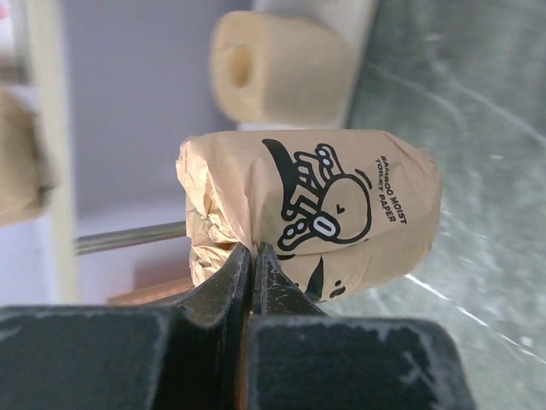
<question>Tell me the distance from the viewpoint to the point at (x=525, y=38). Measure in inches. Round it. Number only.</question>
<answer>11</answer>
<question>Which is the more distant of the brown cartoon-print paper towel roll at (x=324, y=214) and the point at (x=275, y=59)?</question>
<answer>point at (x=275, y=59)</answer>
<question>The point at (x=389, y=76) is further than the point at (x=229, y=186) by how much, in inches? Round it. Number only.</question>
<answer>10</answer>
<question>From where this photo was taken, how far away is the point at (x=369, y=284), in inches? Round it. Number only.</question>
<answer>7</answer>
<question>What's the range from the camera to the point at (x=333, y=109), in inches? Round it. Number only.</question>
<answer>15</answer>
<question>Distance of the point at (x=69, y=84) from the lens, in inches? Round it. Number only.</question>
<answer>16</answer>
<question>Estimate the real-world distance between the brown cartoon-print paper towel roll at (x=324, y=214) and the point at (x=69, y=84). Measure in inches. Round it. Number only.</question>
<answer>16</answer>
